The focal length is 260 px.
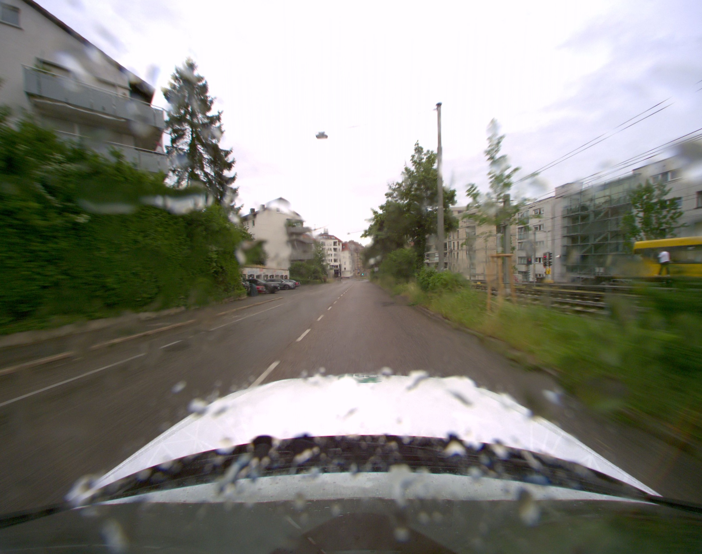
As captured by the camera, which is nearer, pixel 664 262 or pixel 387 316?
pixel 664 262

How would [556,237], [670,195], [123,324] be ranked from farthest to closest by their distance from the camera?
1. [556,237]
2. [670,195]
3. [123,324]

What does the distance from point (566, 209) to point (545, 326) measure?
140 ft

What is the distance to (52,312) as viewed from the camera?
7151 mm

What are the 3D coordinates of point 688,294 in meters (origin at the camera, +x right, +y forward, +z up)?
(3.03, 2.39, -0.18)

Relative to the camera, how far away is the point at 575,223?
116ft

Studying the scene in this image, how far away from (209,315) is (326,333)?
707 centimetres

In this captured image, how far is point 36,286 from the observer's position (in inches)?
269

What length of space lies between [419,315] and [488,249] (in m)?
55.6

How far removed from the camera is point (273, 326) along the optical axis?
8.36 metres

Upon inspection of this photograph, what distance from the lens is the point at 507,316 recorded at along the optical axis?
5.84 m

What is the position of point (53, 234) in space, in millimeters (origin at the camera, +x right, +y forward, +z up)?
(-8420, 7311, 1114)

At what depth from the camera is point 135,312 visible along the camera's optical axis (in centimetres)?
975

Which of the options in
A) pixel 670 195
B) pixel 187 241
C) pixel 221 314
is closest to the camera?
pixel 221 314

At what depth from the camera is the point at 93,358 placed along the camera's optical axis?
5.66 meters

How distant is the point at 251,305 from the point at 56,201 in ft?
29.4

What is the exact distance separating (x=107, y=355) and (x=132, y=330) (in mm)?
2656

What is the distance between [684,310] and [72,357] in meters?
10.1

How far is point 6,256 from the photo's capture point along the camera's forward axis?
6229 millimetres

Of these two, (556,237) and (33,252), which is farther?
(556,237)

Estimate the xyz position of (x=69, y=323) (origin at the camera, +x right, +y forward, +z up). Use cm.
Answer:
(-826, 757, -138)

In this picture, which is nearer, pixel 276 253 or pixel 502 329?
pixel 502 329

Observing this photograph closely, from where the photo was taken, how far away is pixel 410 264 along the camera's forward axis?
73.3 feet
